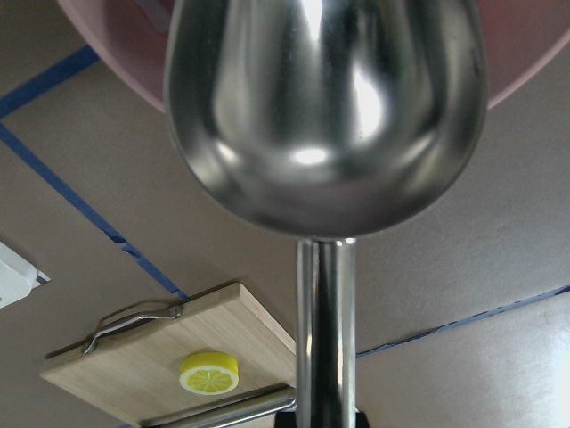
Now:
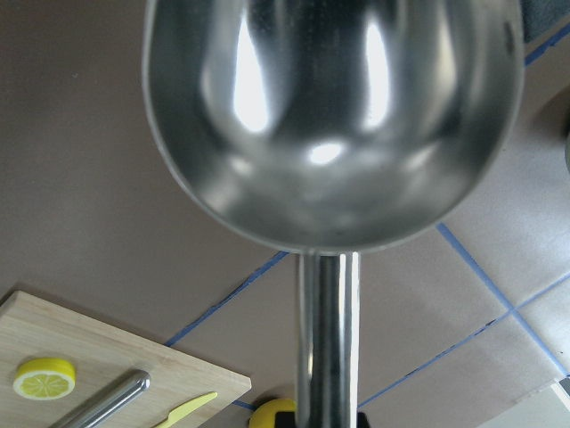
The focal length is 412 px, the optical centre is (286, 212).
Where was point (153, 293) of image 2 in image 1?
hidden
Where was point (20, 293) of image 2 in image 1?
[241, 287]
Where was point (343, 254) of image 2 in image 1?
moved
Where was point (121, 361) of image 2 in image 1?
[280, 373]
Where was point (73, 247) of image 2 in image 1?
hidden
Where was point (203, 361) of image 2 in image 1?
hidden
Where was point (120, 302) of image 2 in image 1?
hidden
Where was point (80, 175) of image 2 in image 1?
hidden
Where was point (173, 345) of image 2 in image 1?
hidden
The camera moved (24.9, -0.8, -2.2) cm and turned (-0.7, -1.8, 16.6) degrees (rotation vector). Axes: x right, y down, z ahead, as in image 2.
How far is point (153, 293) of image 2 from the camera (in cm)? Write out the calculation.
Match in image 1: hidden, so can't triangulate
Estimated depth ~ 44.5 cm
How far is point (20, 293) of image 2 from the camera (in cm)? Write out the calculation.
Match in image 1: (241, 287)
Lens distortion: small
Without the rotation = (241, 287) rotated by (0.7, 1.8, -16.6) degrees = (276, 290)
Shift in x = 276 - 20 = 256 px
Pixels from centre = 276 - 286 = -10 px
Depth = (focal length * move right - pixels from centre * move ahead) / shift = (412 * 24.9 - (-10) * (-2.2)) / 256 = (10258.8 - 22) / 256 = 10236.8 / 256 = 40.0 cm
